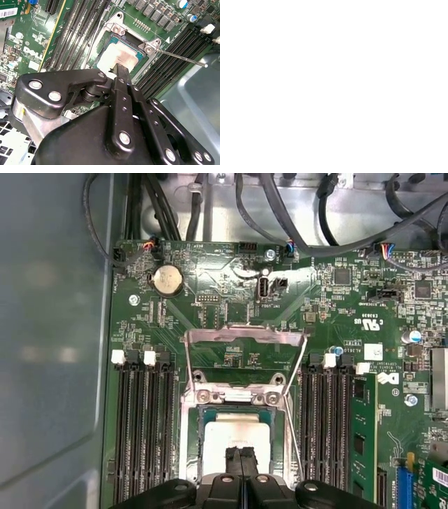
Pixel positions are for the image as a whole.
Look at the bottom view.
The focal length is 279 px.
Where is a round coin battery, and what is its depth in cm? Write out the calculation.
Position in the image: (168, 279)
Opposite edges: (161, 266), (175, 294)
Size in the image = √((175 − 161)² + (294 − 266)²) = 31 px
Physical size ≈ 2.2 cm
Depth = focal length × physical size / size in the image = 279 × 2.2 / 31 = 19.8 cm
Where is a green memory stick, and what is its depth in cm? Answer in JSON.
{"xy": [360, 433], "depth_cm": 17.3}
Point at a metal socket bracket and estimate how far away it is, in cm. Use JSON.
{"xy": [238, 395], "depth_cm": 18.6}
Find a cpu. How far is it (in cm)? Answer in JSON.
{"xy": [235, 434], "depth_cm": 18.1}
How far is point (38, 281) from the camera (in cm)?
12.0
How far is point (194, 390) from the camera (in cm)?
18.8
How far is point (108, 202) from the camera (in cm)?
18.8
